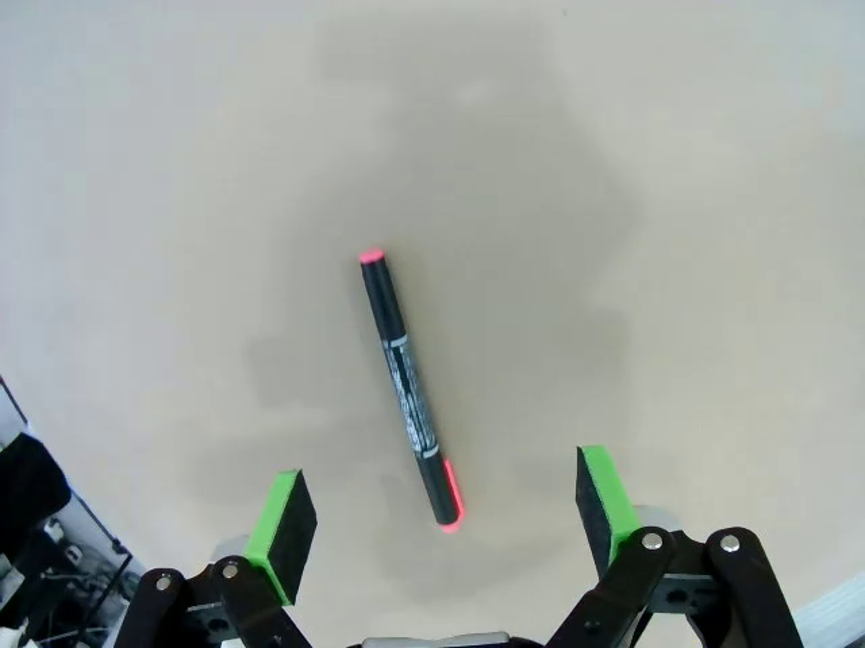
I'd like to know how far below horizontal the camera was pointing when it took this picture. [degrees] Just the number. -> 67
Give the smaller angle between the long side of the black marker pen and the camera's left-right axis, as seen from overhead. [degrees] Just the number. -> 76
